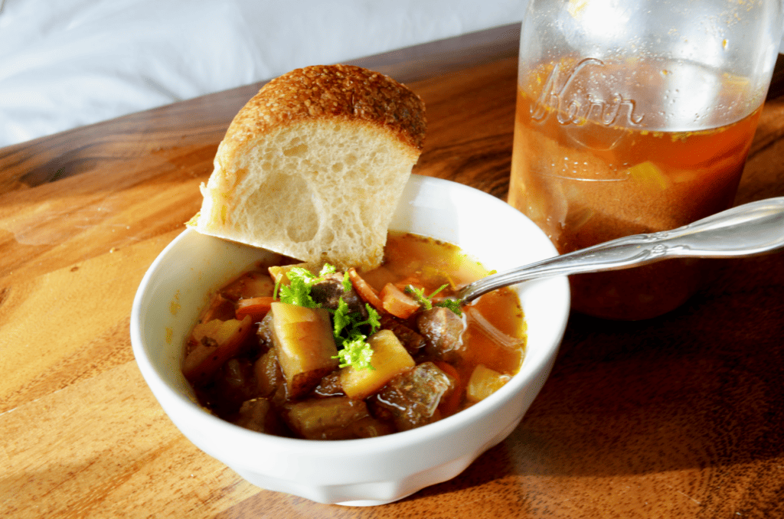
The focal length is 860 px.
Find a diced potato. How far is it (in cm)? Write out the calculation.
Location: (302, 346)
Edges: (295, 305), (309, 390)
Size in the image = √((309 - 295)² + (390 - 305)²) = 86 px
Actual size ≈ 2.9 cm
Depth = focal length × actual size / size in the image = 860 × 2.9 / 86 = 29.0 cm
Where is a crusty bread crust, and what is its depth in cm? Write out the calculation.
Location: (317, 165)
Edges: (211, 234), (416, 95)
Size in the image = √((416 - 211)² + (234 - 95)²) = 248 px
Actual size ≈ 9.7 cm
Depth = focal length × actual size / size in the image = 860 × 9.7 / 248 = 33.6 cm
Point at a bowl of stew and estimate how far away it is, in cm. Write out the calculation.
Location: (331, 400)
Edges: (150, 385), (566, 316)
Size in the image = √((566 - 150)² + (385 - 316)²) = 422 px
Actual size ≈ 14.6 cm
Depth = focal length × actual size / size in the image = 860 × 14.6 / 422 = 29.8 cm
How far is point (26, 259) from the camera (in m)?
0.388
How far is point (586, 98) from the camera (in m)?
0.321
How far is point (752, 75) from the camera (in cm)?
31.7
